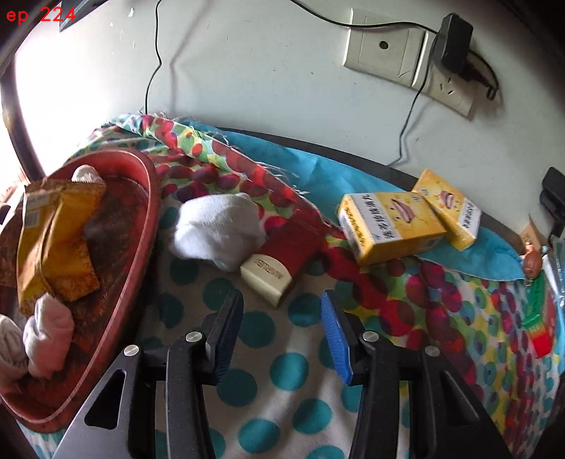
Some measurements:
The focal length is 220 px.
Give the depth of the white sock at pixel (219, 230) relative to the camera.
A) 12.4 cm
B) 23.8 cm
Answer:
A
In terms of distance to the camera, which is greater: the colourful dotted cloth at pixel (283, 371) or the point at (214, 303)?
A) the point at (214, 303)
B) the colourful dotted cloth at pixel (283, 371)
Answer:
A
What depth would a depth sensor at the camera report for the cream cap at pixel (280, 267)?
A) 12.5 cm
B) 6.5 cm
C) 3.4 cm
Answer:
A
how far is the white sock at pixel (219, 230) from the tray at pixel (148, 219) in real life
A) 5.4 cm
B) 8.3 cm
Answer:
A
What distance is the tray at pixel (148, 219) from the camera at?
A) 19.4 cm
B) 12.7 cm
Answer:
B
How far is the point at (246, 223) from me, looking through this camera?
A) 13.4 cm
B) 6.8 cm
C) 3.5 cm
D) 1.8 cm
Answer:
A
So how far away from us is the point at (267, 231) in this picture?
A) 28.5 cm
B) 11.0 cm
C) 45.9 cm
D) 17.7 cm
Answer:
D
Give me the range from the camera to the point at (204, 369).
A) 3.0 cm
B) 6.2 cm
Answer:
B
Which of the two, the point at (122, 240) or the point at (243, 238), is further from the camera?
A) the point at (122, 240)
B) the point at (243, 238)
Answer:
A
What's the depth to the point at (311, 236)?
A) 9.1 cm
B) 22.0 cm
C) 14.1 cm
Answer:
C
